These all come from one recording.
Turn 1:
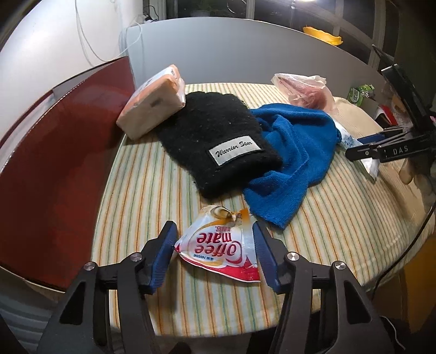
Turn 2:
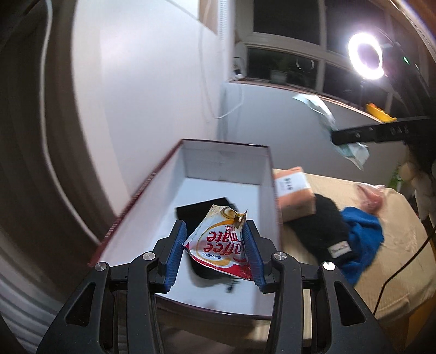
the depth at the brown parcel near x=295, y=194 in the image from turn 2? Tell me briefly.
Around 0.269 meters.
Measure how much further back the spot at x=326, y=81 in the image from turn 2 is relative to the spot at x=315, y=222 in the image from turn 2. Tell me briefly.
by 0.748 meters
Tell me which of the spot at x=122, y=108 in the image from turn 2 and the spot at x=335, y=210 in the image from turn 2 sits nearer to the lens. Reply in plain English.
The spot at x=122, y=108 in the image from turn 2, by the look of it.
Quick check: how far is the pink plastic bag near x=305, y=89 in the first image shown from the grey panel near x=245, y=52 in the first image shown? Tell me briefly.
Roughly 0.467 meters.
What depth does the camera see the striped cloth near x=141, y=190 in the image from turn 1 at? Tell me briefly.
0.148 meters from the camera.
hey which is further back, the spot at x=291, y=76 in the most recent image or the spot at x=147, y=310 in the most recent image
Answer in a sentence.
The spot at x=291, y=76 in the most recent image is the farther one.
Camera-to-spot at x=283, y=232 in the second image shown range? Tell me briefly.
About 0.277 meters from the camera.
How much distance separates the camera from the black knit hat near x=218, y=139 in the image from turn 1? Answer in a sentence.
It's roughly 0.155 meters from the lens.
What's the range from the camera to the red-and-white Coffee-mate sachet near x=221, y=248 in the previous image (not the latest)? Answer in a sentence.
Its depth is about 0.102 meters.
